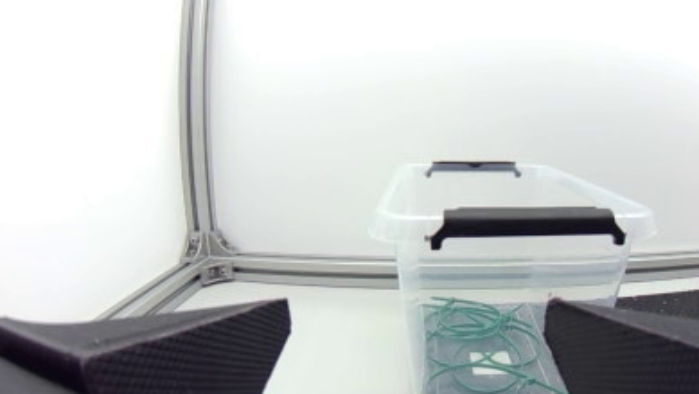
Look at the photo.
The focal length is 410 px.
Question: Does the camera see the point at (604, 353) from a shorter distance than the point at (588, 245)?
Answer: yes

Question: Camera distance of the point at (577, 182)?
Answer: about 33.8 centimetres

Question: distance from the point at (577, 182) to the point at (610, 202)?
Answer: about 7.5 centimetres

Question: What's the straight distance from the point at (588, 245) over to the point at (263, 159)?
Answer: about 52.9 centimetres

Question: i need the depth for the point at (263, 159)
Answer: about 65.2 centimetres

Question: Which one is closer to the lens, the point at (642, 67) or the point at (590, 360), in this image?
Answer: the point at (590, 360)

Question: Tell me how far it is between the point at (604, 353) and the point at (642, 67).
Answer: about 65.6 centimetres

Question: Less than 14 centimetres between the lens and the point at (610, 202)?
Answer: no

